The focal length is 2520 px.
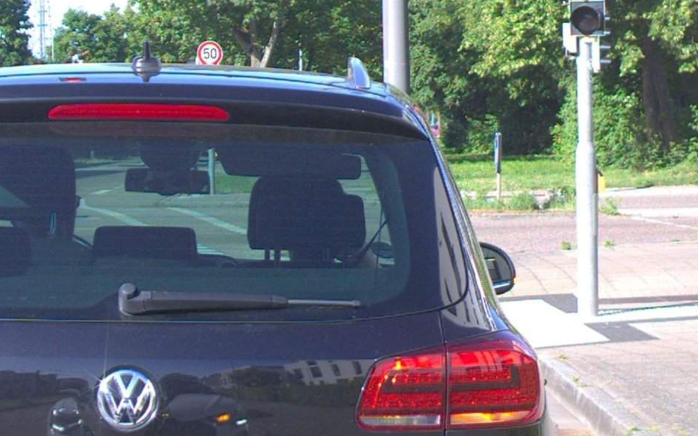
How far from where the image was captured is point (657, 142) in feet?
184

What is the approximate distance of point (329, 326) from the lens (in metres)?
4.68

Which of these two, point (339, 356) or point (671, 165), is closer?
point (339, 356)

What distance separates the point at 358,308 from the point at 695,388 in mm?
9484

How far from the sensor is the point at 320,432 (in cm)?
471

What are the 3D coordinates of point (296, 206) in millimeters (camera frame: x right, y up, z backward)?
(-101, 21, -4862)

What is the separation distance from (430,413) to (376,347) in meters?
0.18

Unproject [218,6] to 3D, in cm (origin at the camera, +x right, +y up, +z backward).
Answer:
(-354, 568, -6794)

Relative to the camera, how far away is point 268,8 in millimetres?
79190

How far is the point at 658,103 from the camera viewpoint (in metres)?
59.1

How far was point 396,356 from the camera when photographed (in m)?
4.71

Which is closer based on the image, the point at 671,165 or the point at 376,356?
the point at 376,356

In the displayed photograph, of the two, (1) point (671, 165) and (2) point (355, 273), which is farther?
(1) point (671, 165)

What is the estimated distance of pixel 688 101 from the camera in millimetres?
52106

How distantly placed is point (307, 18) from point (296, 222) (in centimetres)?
6418

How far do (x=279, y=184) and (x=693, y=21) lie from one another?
45023mm

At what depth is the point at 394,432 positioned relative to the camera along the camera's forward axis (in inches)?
188

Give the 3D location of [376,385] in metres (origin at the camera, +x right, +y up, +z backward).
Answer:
(0.05, -0.31, -4.69)

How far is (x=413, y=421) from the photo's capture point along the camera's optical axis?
4.73 meters

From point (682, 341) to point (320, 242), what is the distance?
12.9 metres

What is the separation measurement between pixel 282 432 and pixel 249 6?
6478 centimetres
